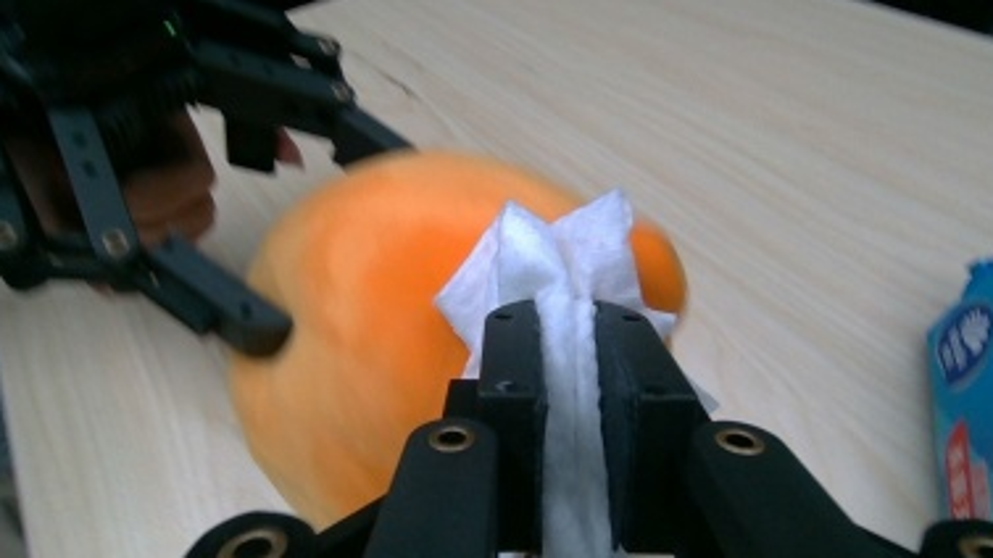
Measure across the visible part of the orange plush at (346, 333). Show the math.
Physical span ≈ 9.3 cm
Opposite edges: (260, 463), (467, 155)
Apparent span = √((467 − 260)² + (463 − 155)²) = 371 px
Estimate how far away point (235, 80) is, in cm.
17.8
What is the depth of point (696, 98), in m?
0.364
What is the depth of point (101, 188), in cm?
14.5
